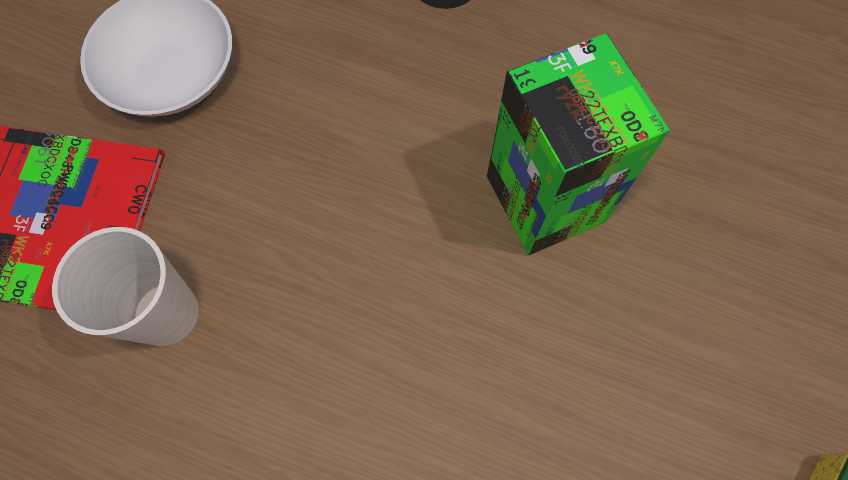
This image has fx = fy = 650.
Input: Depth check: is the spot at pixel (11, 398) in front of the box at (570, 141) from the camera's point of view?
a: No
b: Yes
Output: a
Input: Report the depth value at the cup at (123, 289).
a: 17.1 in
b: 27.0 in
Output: a
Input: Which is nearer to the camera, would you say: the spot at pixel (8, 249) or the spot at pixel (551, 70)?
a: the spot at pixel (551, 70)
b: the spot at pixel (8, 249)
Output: a
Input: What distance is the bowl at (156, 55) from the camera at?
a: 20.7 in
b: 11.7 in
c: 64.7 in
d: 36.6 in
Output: a
